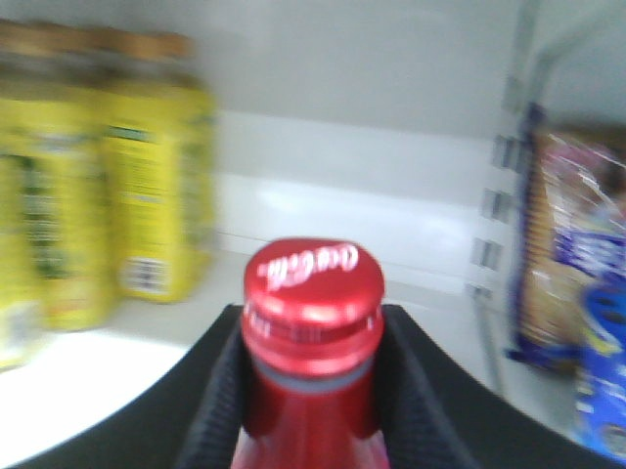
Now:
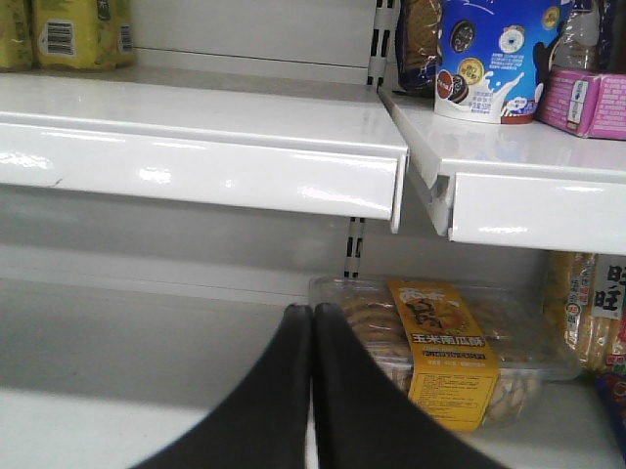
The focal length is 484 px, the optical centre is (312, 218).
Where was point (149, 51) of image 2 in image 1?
[236, 238]
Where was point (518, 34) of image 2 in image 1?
out of view
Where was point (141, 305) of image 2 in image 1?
out of view
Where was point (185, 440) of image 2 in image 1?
on the gripper
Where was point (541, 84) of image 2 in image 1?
out of view
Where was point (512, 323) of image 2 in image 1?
out of view
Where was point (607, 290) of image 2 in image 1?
out of view
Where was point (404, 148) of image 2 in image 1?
out of view
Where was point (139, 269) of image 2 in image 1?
hidden
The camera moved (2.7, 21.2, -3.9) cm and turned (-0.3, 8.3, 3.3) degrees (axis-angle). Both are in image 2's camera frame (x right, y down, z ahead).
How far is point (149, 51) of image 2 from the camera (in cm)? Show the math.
Match in image 1: (236, 238)
Lens distortion: small
Corrected for the turn = (236, 238) rotated by (0.3, -8.3, -3.3) degrees = (163, 243)
Shift in y = 243 − 51 = 192 px
Pixels from centre = 243 − 218 = 25 px
Depth = (focal length × move down − pixels from centre × move ahead) ÷ shift = (484 × 21.2 − 25 × (-3.9)) ÷ 192 = (10260.8 − (-97.5)) ÷ 192 = 10358.3 ÷ 192 = 53.9 cm
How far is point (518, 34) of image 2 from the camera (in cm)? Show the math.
Match in image 1: out of view, so can't triangulate
Depth ≈ 29.0 cm
